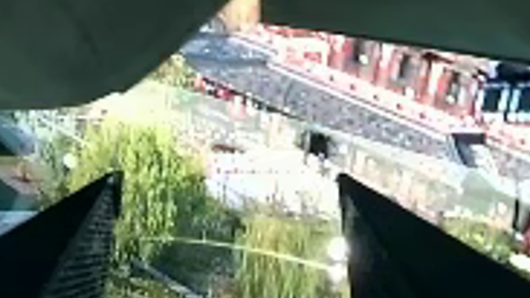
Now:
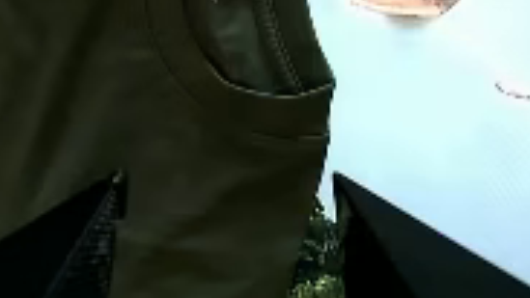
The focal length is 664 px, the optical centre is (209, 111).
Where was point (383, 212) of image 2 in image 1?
on the gripper
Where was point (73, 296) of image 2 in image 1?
on the gripper
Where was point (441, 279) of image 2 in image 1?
on the gripper
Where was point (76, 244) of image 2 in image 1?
on the gripper
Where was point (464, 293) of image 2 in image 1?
on the gripper
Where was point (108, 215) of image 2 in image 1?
on the gripper
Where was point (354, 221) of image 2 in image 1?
on the gripper
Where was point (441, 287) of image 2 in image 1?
on the gripper
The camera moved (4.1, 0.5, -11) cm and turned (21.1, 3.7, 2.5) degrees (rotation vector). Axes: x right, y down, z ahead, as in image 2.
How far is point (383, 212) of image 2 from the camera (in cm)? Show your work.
Same point in image 1: it moves with the camera, so can't triangulate
Estimated depth ≈ 13.9 cm
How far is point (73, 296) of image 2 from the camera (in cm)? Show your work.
Same point in image 1: it moves with the camera, so can't triangulate
Estimated depth ≈ 12.9 cm
